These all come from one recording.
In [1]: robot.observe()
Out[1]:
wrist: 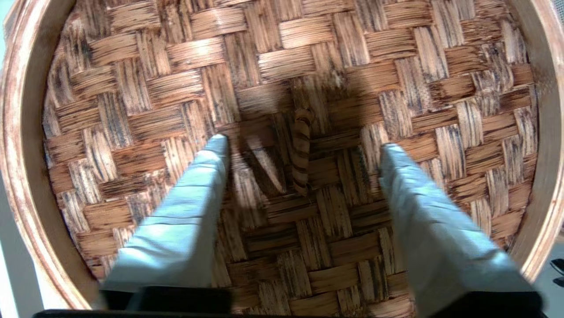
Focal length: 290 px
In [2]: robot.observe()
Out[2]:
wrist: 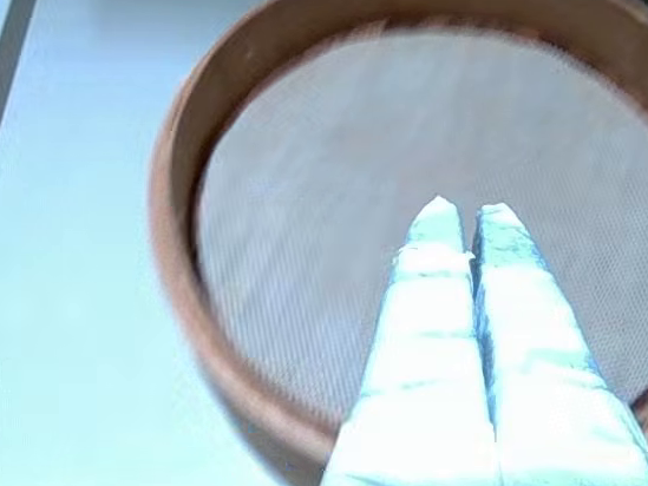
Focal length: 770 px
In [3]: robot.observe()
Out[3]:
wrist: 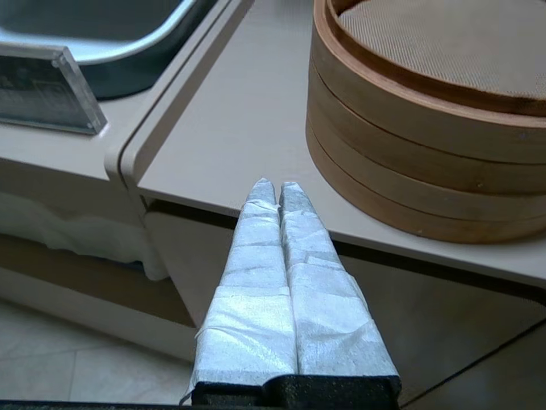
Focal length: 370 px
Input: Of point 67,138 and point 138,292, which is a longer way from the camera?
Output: point 138,292
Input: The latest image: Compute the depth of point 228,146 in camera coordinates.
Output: approx. 37.1 cm
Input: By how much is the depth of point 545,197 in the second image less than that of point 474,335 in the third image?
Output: 5.9 cm
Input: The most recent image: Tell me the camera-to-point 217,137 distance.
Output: approx. 37.8 cm
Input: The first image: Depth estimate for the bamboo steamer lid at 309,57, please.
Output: approx. 12.9 cm
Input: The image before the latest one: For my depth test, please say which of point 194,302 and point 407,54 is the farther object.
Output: point 407,54
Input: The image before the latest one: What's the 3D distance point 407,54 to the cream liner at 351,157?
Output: approx. 6.4 cm
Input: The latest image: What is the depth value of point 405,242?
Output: approx. 31.0 cm
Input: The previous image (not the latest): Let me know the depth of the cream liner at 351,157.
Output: approx. 33.7 cm
